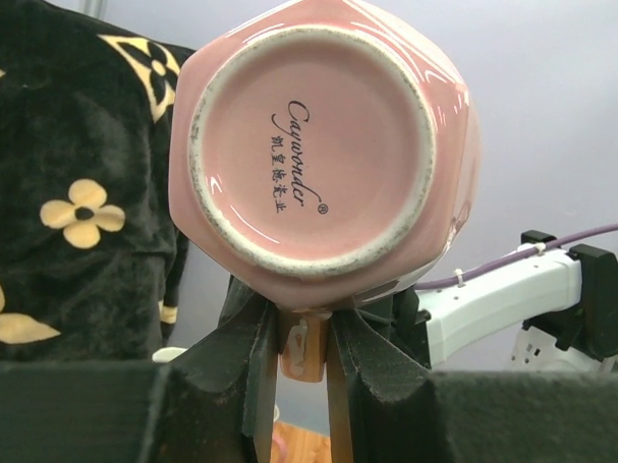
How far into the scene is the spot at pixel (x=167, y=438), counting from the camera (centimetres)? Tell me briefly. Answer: Along the camera's viewing axis, the spot at pixel (x=167, y=438) is 4.0 centimetres out.
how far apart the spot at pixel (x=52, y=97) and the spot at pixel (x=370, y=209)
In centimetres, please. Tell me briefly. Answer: Straight-line distance, the spot at pixel (x=52, y=97) to the spot at pixel (x=370, y=209): 61.5 centimetres.
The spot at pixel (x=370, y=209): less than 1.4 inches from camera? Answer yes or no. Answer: No
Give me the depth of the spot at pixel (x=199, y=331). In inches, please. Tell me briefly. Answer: The distance from the camera to the spot at pixel (x=199, y=331) is 33.2 inches.
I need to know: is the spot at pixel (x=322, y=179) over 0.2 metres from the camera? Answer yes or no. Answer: No
